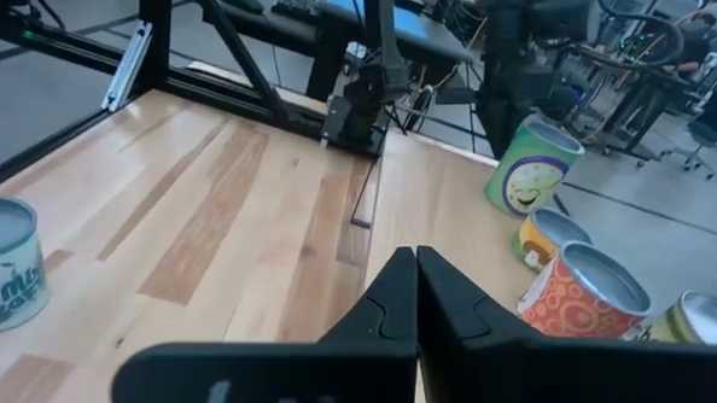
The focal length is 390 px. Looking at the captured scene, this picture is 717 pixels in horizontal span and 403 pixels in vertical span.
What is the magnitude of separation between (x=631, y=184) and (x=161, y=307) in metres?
4.431

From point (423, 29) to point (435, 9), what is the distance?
339 millimetres

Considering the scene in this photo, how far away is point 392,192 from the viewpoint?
0.367 meters

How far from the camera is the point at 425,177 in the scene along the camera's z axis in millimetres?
410

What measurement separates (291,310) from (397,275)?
34.3 centimetres

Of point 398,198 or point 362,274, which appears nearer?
point 398,198

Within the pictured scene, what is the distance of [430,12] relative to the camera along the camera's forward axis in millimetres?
1513

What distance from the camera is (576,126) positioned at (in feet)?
15.196

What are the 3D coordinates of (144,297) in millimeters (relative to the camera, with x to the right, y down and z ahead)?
(-197, 88, 369)

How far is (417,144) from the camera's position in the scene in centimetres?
47.3

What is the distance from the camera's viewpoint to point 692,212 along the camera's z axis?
11.710ft

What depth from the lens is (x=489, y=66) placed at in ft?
1.684

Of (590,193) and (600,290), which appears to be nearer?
(600,290)

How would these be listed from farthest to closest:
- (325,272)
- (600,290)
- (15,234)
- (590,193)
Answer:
1. (590,193)
2. (325,272)
3. (15,234)
4. (600,290)

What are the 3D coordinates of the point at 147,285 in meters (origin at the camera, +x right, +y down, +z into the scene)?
(-0.200, 0.080, 0.380)

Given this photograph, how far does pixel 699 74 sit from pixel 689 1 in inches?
30.44

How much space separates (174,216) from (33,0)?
1.802 feet

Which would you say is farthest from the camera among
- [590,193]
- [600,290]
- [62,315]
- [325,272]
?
[590,193]

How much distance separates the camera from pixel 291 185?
58.4cm

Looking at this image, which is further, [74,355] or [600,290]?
[74,355]

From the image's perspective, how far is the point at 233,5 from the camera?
1.016 m

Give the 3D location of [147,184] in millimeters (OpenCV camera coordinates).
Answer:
(-259, -22, 493)

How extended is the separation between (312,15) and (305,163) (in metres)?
0.673
